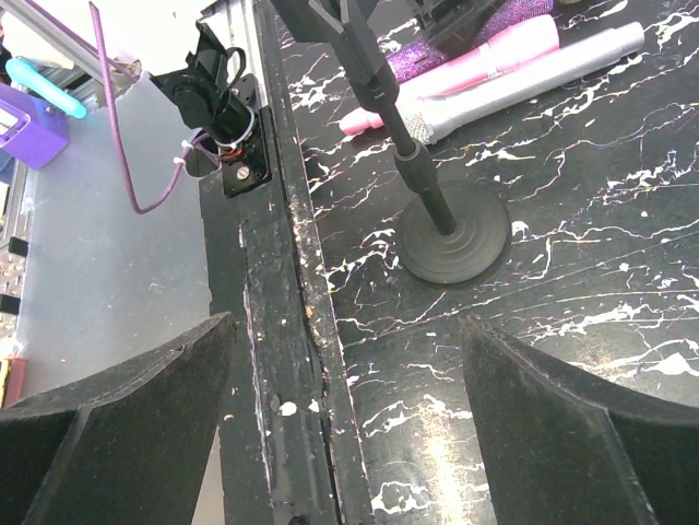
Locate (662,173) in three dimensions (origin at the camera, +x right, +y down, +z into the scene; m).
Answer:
(0.261, -0.078, 0.354)

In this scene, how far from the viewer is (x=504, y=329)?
364 millimetres

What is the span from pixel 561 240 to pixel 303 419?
0.29 meters

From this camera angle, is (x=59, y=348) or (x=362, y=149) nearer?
(x=362, y=149)

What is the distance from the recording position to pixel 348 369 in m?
0.41

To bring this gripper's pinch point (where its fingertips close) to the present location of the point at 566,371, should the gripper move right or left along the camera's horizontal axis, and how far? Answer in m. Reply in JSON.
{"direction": "right", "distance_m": 0.048}

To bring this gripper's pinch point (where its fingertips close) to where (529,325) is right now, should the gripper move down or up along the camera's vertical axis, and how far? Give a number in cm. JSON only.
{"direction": "down", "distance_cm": 2.9}

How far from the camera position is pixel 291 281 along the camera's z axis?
480mm

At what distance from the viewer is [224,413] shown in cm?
45.1

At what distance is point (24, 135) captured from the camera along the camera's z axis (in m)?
0.75

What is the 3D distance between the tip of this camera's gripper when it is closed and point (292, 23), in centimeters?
14.6

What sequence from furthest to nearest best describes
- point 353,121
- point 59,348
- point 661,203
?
1. point 59,348
2. point 353,121
3. point 661,203

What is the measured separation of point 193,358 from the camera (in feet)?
0.36

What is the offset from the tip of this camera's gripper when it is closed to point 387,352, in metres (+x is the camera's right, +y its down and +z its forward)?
(0.036, 0.060, 0.252)

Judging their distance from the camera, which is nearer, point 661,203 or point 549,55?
point 661,203

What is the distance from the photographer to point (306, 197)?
50.9 cm

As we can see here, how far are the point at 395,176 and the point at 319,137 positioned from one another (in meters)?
0.13

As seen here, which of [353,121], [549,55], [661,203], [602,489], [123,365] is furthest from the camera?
[353,121]

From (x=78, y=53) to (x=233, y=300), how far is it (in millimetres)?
586

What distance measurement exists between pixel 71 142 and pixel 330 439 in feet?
2.46

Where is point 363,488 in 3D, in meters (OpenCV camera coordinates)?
(0.011, 0.194, 0.373)

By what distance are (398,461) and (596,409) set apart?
1.075 feet

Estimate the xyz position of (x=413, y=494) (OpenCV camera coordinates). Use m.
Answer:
(0.052, 0.187, 0.350)

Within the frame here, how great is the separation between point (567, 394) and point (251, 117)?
0.56 meters

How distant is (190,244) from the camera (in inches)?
22.13

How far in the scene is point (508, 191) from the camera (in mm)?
405
